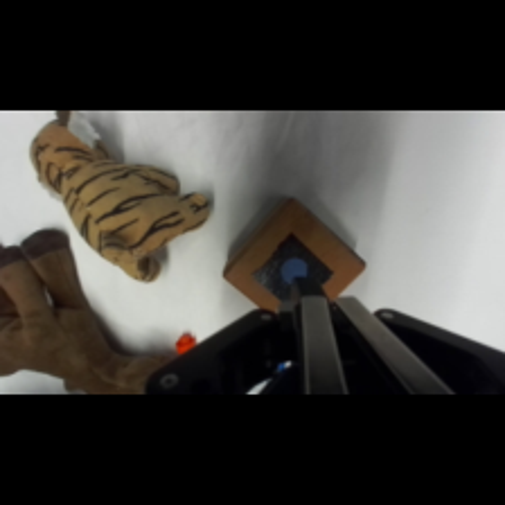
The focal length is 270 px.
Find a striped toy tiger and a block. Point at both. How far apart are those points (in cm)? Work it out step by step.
Striped toy tiger: at (113, 204), depth ~ 18.2 cm
Block: at (296, 255), depth ~ 22.4 cm
Gap across the image ~ 13.3 cm
Depth gap = 22.4 - 18.2 = 4.2 cm
Straight-line distance = sqrt(gap across the image**2 + depth gap**2) = sqrt(13.3**2 + 4.2**2) = 13.9 cm
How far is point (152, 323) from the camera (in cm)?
28.0
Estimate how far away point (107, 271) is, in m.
0.268
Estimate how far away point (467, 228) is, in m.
0.257
